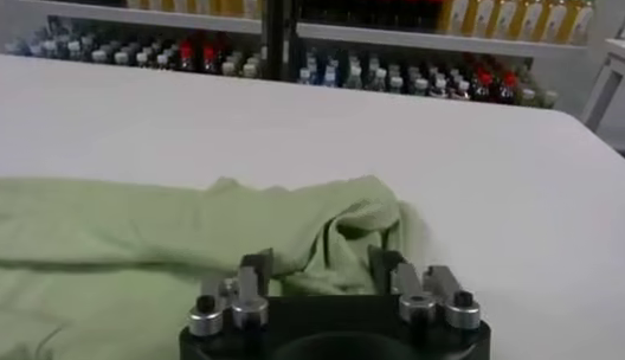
(1) Check whether the distance from the camera to the surface at x=23, y=328 is below 0.4 metres.
Solution: yep
(2) Tell me the distance from the viewpoint to the surface at x=506, y=77. Report lengths in m. Digits only.
Solution: 1.273
(3) What's the camera's distance to the surface at x=192, y=17, in m? Digits only.
Solution: 1.163
(4) Can you tell how far the surface at x=452, y=64 is from the camera, in m? Digits only.
Solution: 1.419
